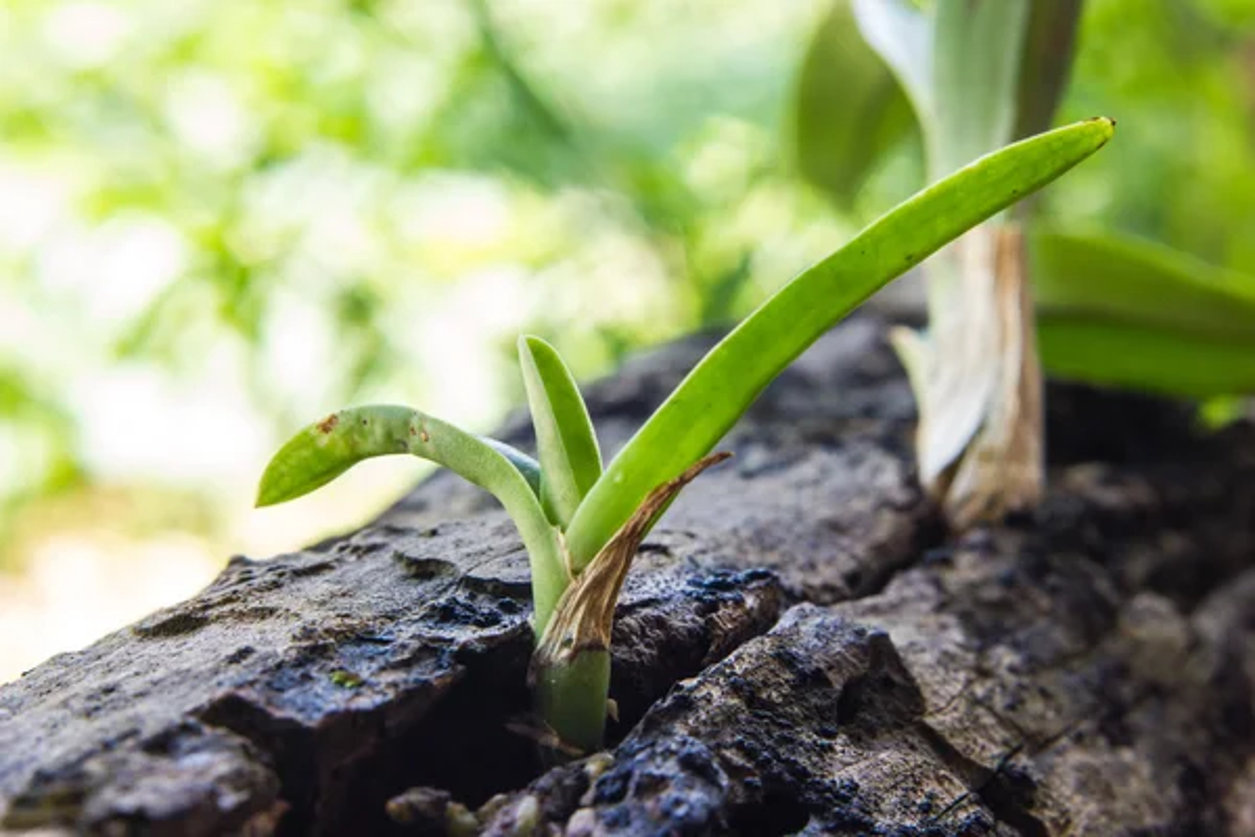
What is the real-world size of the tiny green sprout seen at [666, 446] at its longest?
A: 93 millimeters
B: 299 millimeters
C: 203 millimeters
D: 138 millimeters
A
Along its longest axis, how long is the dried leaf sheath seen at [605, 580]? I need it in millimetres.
29 millimeters
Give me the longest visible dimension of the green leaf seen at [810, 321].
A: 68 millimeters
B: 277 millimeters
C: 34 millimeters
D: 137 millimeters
A
